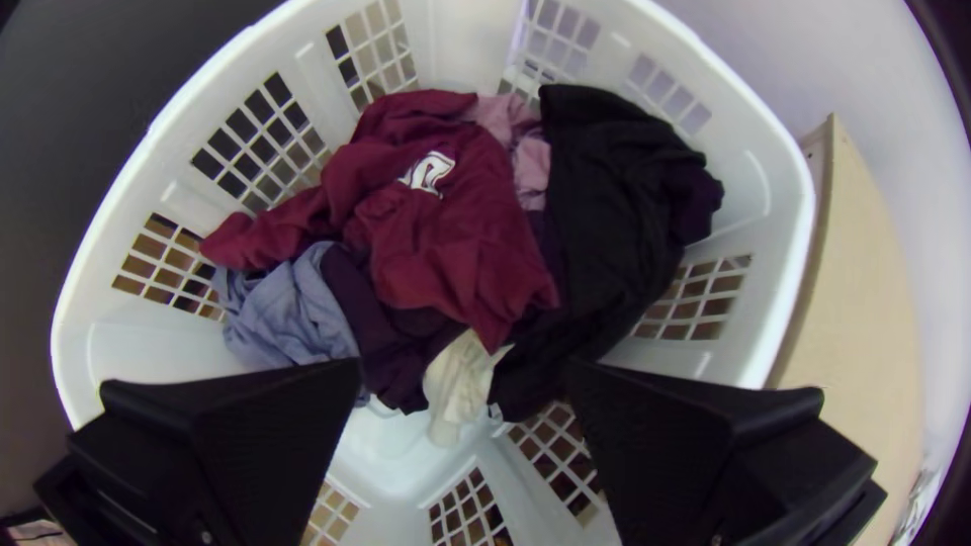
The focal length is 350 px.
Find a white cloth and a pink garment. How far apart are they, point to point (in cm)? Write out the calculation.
White cloth: at (456, 381), depth ≈ 26.4 cm
Pink garment: at (501, 112), depth ≈ 34.3 cm
Difference across the image ≈ 26.2 cm
Depth difference = 34.3 − 26.4 = 7.9 cm
Straight-line distance = √(difference across the image² + depth difference²) = √(26.2² + 7.9²) = 27.4 cm
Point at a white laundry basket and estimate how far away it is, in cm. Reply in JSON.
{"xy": [247, 131], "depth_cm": 22.6}
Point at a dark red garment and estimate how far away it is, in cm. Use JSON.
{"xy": [413, 199], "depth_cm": 29.5}
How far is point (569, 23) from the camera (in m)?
0.239
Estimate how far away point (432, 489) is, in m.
0.323
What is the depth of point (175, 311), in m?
0.255
